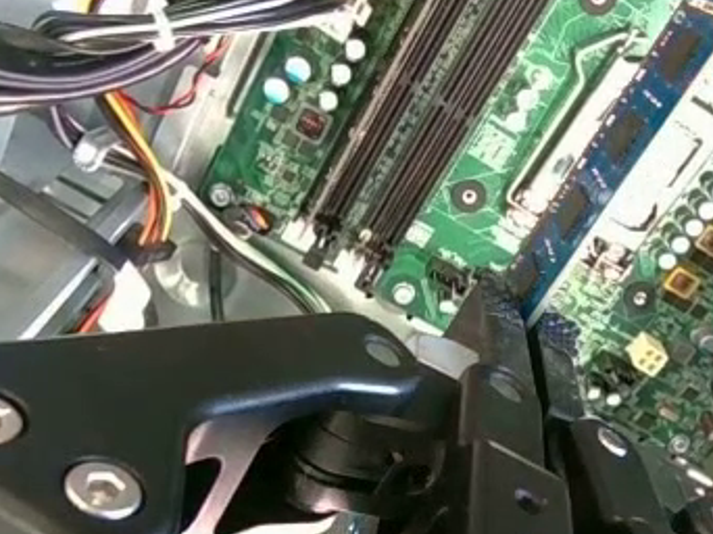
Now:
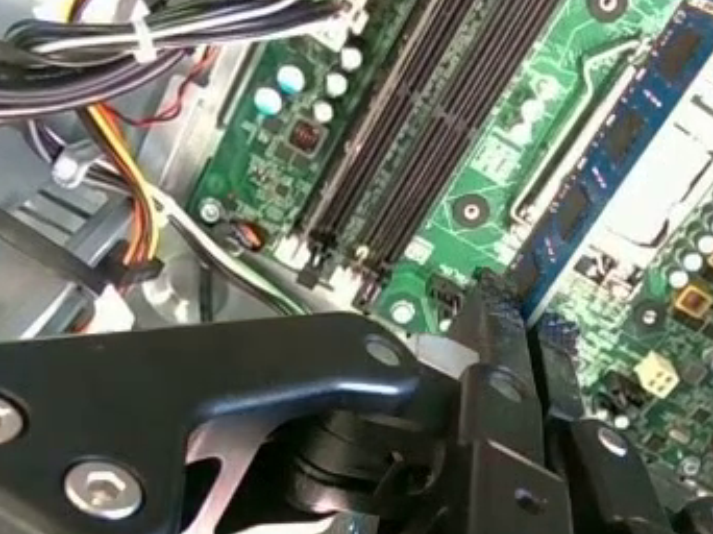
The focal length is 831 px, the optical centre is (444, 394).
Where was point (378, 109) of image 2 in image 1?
[380, 98]
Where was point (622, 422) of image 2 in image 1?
[614, 399]
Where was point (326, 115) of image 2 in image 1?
[331, 104]
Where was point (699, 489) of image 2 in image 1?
[689, 467]
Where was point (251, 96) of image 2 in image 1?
[260, 86]
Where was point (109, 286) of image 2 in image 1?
[127, 263]
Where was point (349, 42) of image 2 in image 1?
[353, 34]
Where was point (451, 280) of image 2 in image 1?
[450, 263]
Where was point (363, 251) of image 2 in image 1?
[366, 234]
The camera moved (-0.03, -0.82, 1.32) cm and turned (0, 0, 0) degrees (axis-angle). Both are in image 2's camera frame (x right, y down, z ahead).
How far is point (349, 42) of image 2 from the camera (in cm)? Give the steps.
Same point in image 1: (353, 34)
Lens distortion: small
Without the rotation = (353, 34) rotated by (0, 0, 0) degrees = (353, 34)
Disparity in y = 34 - 42 = -8 px, too small to triangulate
Depth by eye ≈ 23.6 cm
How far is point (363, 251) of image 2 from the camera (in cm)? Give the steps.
Same point in image 1: (366, 234)
Lens distortion: small
Without the rotation = (366, 234) rotated by (0, 0, 0) degrees = (366, 234)
Disparity in y = 234 - 251 = -17 px
Pixels from centre = 234 - 394 = -160 px
Depth = (focal length · move down - pixels from centre · move ahead) / disparity = (831 · (-0.82) - (-160) · 1.32) / (-17) = (-681.42 - (-211.2)) / (-17) = -470.22 / (-17) = 27.7 cm
